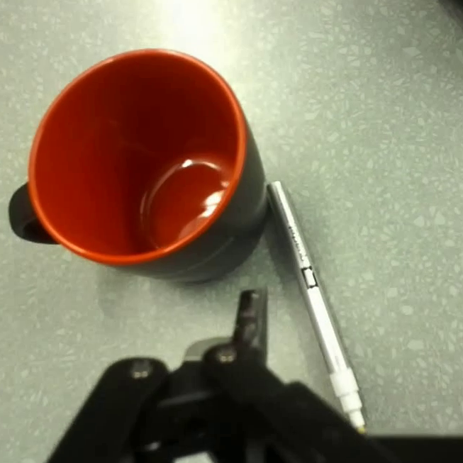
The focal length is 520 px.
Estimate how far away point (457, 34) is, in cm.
27.7
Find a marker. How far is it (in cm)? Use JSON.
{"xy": [323, 317], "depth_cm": 24.5}
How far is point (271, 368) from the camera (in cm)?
25.2
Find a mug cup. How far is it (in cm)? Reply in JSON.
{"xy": [141, 132], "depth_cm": 24.5}
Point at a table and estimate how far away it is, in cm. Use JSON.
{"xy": [426, 204], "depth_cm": 25.7}
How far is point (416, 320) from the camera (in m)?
0.245
